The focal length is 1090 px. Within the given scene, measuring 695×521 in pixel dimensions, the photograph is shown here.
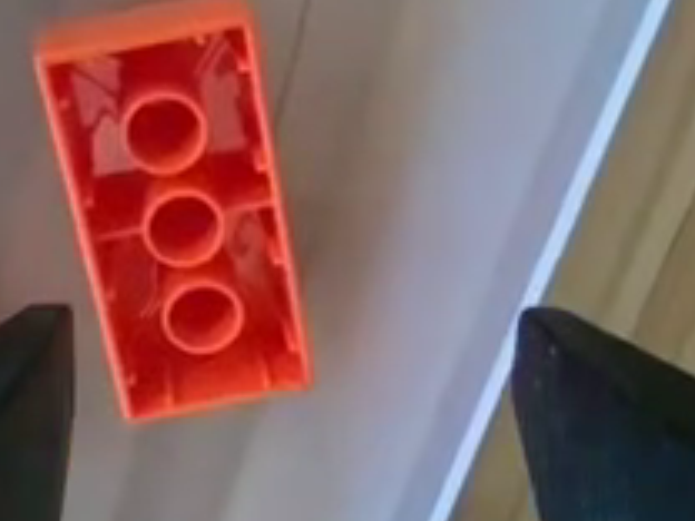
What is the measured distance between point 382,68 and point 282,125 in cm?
2.0

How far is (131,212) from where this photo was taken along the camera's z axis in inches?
6.42

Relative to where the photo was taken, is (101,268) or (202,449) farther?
(202,449)

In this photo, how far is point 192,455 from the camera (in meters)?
0.22

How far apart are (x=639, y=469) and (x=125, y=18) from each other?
0.12m

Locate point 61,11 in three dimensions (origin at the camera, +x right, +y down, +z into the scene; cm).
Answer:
(-4.8, -4.1, 17.4)

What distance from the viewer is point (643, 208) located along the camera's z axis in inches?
8.41

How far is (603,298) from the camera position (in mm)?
221

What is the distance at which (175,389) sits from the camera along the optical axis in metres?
0.17

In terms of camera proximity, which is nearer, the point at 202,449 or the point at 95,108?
the point at 95,108

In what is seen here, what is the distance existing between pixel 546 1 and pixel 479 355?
0.229ft

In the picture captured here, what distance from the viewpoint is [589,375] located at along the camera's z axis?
0.307 ft

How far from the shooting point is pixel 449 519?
0.24 meters

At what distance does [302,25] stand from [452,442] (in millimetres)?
93

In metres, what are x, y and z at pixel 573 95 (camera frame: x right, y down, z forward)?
(0.040, -0.030, 0.198)

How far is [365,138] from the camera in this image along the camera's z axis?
7.63 inches

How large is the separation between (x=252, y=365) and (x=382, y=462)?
5.9 centimetres

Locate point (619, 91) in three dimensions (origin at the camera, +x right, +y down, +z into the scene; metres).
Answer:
(0.048, -0.031, 0.201)

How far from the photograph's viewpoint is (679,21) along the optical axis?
0.20 meters

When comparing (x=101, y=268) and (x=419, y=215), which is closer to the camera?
(x=101, y=268)

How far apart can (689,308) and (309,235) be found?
80 millimetres
